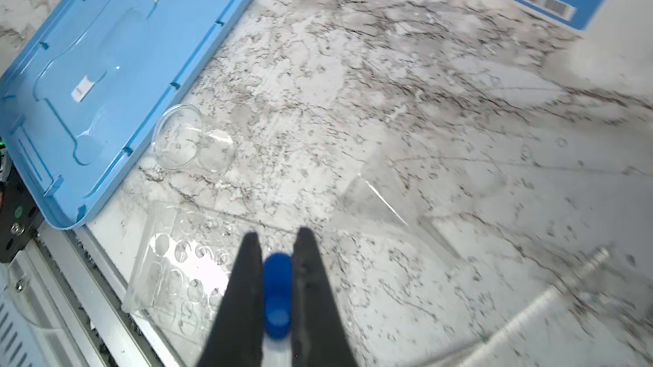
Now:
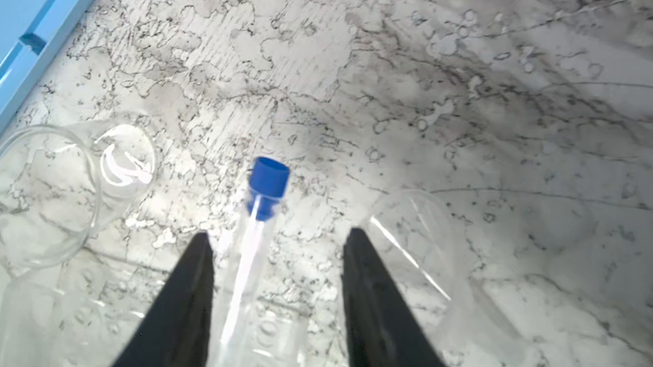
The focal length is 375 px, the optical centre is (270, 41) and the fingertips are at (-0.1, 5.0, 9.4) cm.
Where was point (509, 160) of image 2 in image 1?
[443, 138]
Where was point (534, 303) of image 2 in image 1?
[467, 233]
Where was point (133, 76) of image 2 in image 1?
[225, 102]
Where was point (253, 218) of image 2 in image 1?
[287, 181]
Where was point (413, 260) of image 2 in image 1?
[387, 204]
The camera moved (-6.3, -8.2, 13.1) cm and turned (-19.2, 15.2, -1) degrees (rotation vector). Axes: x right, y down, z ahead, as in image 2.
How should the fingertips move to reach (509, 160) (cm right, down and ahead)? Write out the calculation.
Match in image 1: (443, 138)
Lens distortion: small
With the camera's turn undone = (443, 138) rotated by (19.2, -15.2, 1) degrees = (329, 9)
Parallax in x = 329 - 509 = -180 px
Pixels from centre = 329 - 270 = 59 px
Depth = (focal length × move right - pixels from centre × move ahead) / parallax = (375 × (-6.3) - 59 × 13.1) / (-180) = (-2362.5 - 772.9) / (-180) = -3135.4 / (-180) = 17.4 cm
Right of the camera ≈ 11.1 cm
Down from the camera ≈ 5.2 cm
From the fingertips = (right, down, depth) - fingertips = (11.1, 5.2, 17.4) - (-0.1, 5.0, 9.4) = (11.2, 0.2, 8.0) cm
If I closed now, would that point be between the fingertips? no
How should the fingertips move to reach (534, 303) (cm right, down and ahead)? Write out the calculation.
Match in image 1: (467, 233)
Lens distortion: small
With the camera's turn undone = (467, 233) rotated by (19.2, -15.2, 1) degrees = (339, 85)
Parallax in y = 85 - 303 = -218 px
Pixels from centre = 85 - 41 = 44 px
Depth = (focal length × move down - pixels from centre × move ahead) / parallax = (375 × (-8.2) - 44 × 13.1) / (-218) = (-3075 - 576.4) / (-218) = -3651.4 / (-218) = 16.7 cm
Right of the camera ≈ 11.8 cm
Down from the camera ≈ 10.9 cm
From the fingertips = (right, down, depth) - fingertips = (11.8, 10.9, 16.7) - (-0.1, 5.0, 9.4) = (11.9, 5.9, 7.3) cm
If I closed now, would that point be between the fingertips? no
